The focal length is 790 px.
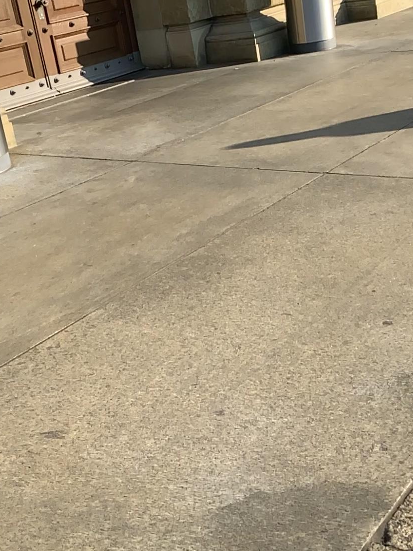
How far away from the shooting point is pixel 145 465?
6.53 ft

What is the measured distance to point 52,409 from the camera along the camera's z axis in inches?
90.4

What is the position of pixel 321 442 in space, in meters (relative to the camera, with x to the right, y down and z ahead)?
(0.28, 0.40, 1.97)

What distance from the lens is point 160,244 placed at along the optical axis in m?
3.33

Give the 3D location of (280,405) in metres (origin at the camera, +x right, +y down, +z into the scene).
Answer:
(0.20, 0.34, 2.14)

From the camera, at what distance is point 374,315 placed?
8.23 ft

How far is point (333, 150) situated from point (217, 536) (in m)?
2.86

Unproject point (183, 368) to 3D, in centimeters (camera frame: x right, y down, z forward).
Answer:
(-7, 27, 239)

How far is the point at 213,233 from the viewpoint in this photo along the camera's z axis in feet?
11.0

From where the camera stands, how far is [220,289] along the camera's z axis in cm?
285

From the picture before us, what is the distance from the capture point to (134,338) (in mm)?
2614

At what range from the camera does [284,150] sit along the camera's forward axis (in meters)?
4.35

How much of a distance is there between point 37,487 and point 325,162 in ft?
8.43

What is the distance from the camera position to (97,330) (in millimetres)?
2706
